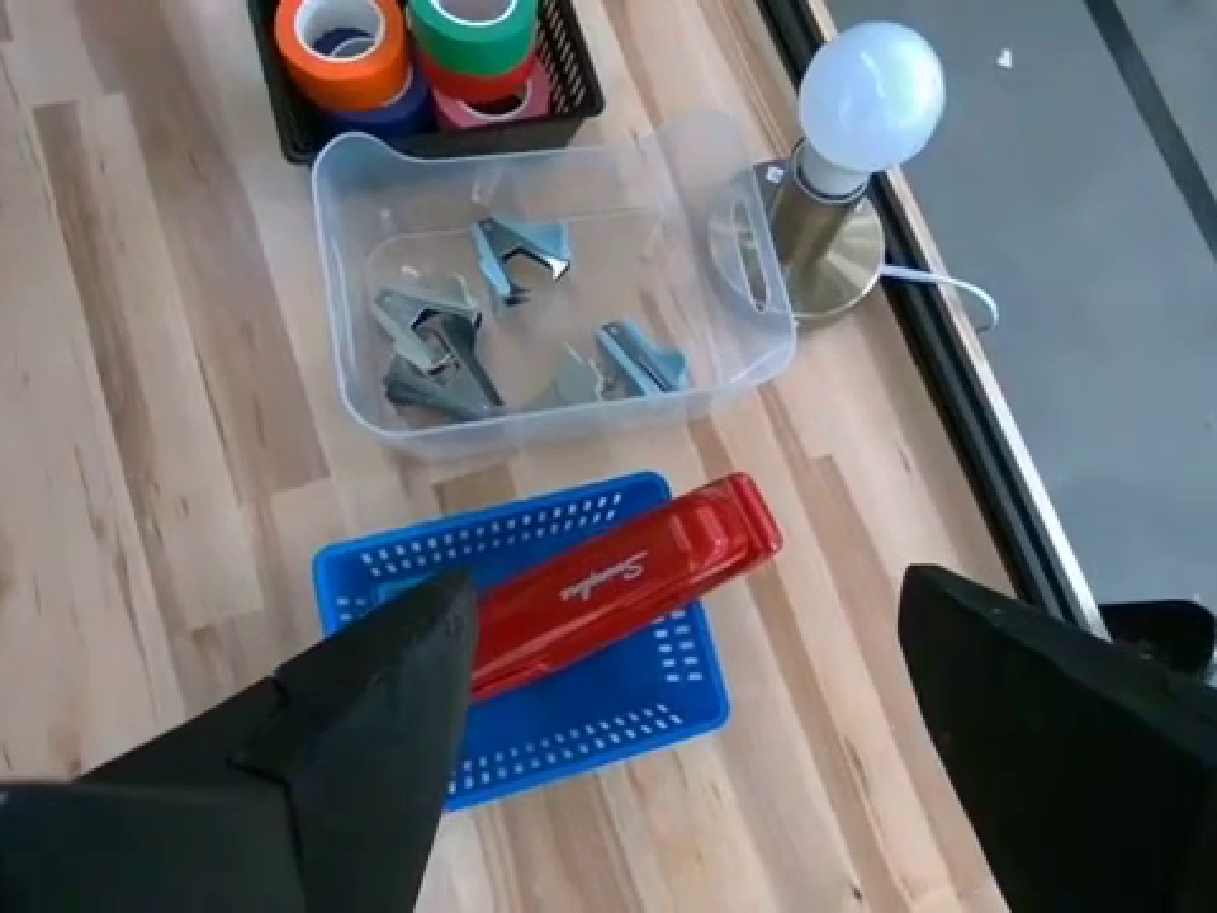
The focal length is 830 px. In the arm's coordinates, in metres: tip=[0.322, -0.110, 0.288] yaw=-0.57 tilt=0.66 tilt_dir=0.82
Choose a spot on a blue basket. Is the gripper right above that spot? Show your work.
Blue basket: pixel (561, 724)
Where the gripper would land: (575, 662)
Offset right in the image ≈ -0.001 m
Offset up in the image ≈ -0.024 m
Image right, in the arm's axes = (cos(yaw), sin(yaw)) = (cos(-0.57), sin(-0.57)) = (0.842, -0.540)
Image up, in the arm's axes = (-sin(yaw), cos(yaw)) = (0.540, 0.842)
Move = offset right * image right + offset up * image up = -0.001 * (0.842, -0.540) + (-0.024) * (0.540, 0.842) = (-0.014, -0.020) m
New position = tip + move = (0.322, -0.110) + (-0.014, -0.020) = (0.308, -0.130) m
Length of the move = sqrt((-0.014)^2 + (-0.020)^2) = 0.024 m
Lined up (within 0.02 m)? 0.024 >= 0.02, so no
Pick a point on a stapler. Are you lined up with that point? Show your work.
Stapler: pixel (622, 589)
Where the gripper would land: (575, 662)
Offset right in the image ≈ 0.014 m
Offset up in the image ≈ 0.024 m
Image right, in the arm's axes = (cos(yaw), sin(yaw)) = (cos(-0.57), sin(-0.57)) = (0.842, -0.540)
Image up, in the arm's axes = (-sin(yaw), cos(yaw)) = (0.540, 0.842)
Move = offset right * image right + offset up * image up = 0.014 * (0.842, -0.540) + 0.024 * (0.540, 0.842) = (0.025, 0.013) m
New position = tip + move = (0.322, -0.110) + (0.025, 0.013) = (0.347, -0.097) m
Length of the move = sqrt(0.025^2 + 0.013^2) = 0.028 m
Lined up (within 0.02 m)? 0.028 >= 0.02, so no
